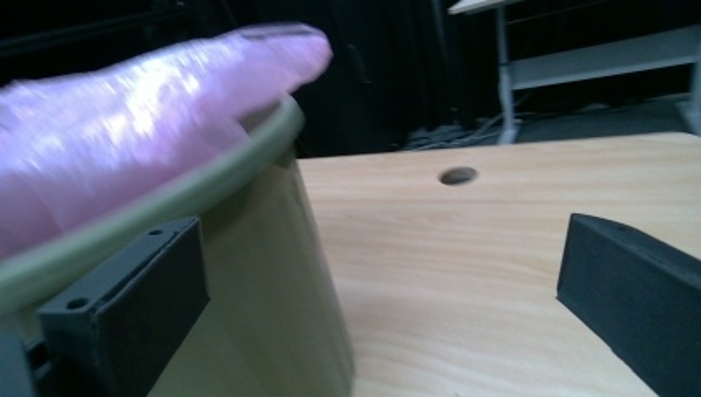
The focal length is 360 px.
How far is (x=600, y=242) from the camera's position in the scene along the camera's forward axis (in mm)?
78

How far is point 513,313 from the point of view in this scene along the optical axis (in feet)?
0.90

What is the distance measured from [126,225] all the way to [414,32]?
86.00 inches

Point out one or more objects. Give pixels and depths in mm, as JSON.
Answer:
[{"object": "bin", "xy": [257, 248], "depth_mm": 164}]

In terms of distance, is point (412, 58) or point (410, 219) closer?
point (410, 219)

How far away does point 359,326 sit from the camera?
306 millimetres

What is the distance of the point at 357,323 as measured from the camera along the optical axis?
0.31 metres

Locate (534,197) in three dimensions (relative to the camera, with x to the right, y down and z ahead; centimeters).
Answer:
(19.9, -0.1, 38.6)

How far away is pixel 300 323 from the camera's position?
0.647 ft

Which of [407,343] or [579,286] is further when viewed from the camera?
[407,343]

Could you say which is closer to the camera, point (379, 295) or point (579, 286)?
point (579, 286)

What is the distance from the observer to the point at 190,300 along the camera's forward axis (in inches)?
3.18

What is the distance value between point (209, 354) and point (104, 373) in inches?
4.36

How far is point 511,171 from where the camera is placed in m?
0.44

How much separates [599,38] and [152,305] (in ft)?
7.04

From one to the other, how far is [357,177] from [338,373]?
1.161ft

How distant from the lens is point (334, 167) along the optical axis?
62.2 centimetres

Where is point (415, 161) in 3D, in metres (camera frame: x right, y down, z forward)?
(0.101, -0.057, 0.549)
